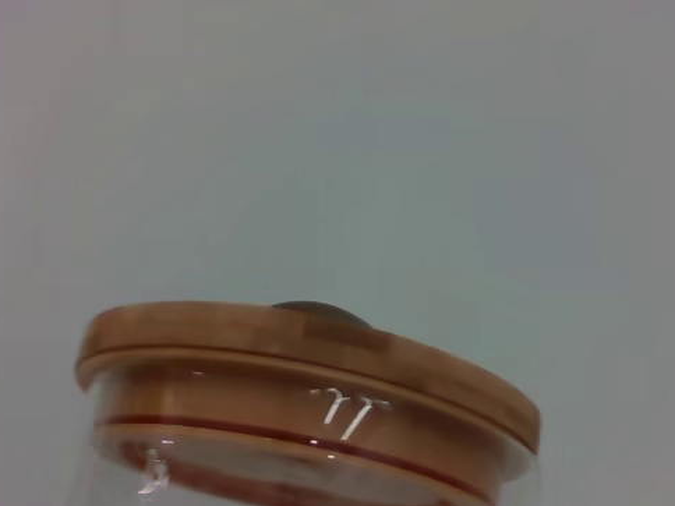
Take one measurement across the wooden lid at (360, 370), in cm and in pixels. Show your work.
Physical span ≈ 13.5 cm
Edges: (89, 332), (523, 394)
Span in the image = √((523 − 89)² + (394 − 332)²) = 438 px
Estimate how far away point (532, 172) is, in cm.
44.6
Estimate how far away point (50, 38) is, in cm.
45.9
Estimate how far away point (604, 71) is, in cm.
45.5
